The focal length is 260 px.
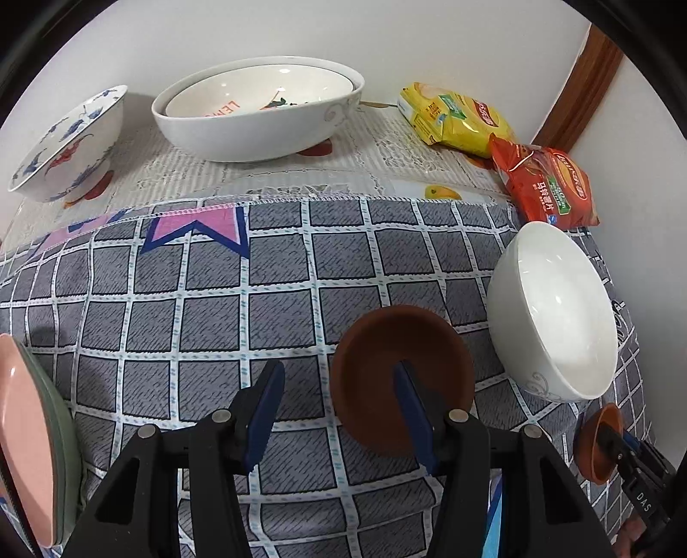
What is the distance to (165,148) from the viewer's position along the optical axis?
210 millimetres

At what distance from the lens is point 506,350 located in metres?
0.125

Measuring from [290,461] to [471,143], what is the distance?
33.8 centimetres

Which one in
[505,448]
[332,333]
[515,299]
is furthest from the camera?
[332,333]

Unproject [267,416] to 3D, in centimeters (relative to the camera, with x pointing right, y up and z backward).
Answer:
(-2.5, -4.2, -8.5)

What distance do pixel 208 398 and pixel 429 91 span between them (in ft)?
1.193

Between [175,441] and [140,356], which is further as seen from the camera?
[140,356]

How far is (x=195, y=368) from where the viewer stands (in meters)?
0.127

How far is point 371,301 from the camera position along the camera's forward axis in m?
0.158

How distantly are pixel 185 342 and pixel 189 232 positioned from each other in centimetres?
7.5

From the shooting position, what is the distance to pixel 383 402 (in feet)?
0.396

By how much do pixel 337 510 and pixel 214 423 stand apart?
0.238ft

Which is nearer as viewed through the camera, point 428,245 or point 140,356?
point 140,356

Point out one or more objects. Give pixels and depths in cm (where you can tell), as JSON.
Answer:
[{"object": "large white bowl", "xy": [258, 133], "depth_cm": 14.8}, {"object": "green plate", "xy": [65, 429]}, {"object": "checked cloth", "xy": [172, 301], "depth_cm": 14.0}, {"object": "brown saucer", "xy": [378, 344], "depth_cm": 12.8}, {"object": "deep white bowl", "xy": [554, 309], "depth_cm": 15.4}, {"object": "pink plate", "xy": [22, 429]}]

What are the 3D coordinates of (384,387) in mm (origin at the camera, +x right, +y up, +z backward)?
(22, -44, -124)

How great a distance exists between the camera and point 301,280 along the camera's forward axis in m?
0.157

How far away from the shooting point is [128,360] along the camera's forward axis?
119mm

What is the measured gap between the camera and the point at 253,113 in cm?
12.8
